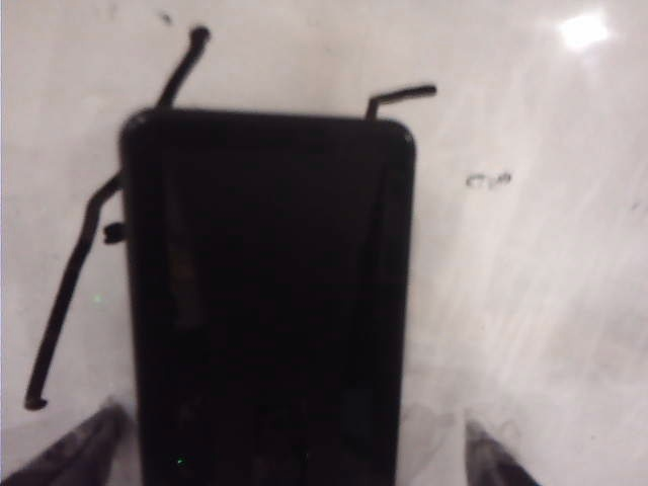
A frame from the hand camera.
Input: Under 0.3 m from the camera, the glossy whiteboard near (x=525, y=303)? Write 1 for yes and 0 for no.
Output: 1
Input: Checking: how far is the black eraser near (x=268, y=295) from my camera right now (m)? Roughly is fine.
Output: 0.10 m
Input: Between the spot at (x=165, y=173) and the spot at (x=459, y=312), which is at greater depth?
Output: The spot at (x=459, y=312)
